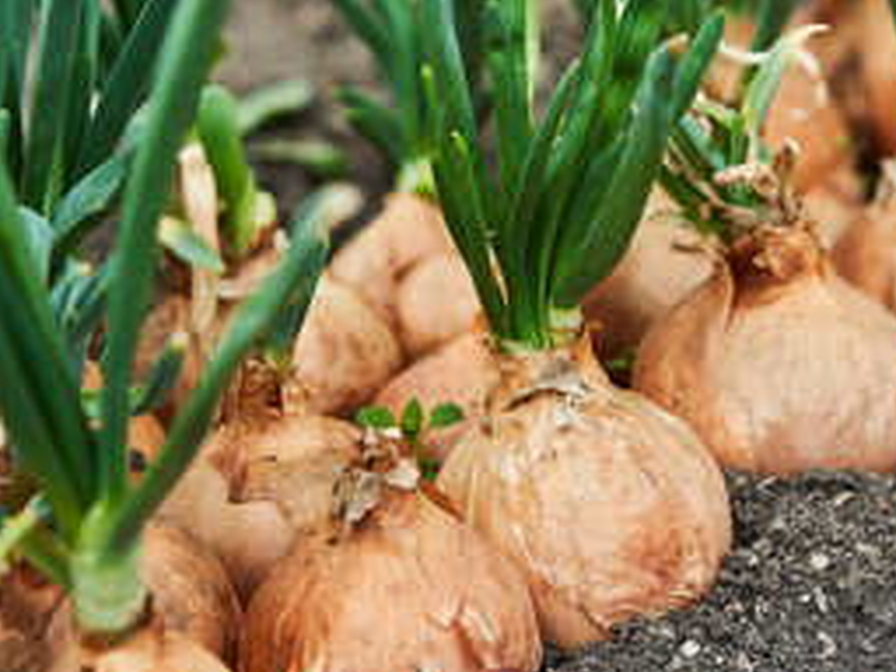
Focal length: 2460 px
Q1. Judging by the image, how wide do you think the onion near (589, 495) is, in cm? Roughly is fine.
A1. 7 centimeters.

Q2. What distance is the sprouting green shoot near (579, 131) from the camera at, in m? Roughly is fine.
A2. 0.56 meters.

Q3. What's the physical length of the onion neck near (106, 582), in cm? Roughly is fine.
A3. 3 centimeters.

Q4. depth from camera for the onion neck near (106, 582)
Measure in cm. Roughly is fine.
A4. 49 centimeters.

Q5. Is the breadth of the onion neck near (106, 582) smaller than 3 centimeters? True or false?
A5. True.

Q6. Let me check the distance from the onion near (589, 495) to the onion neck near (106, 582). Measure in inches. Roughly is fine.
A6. 5 inches.

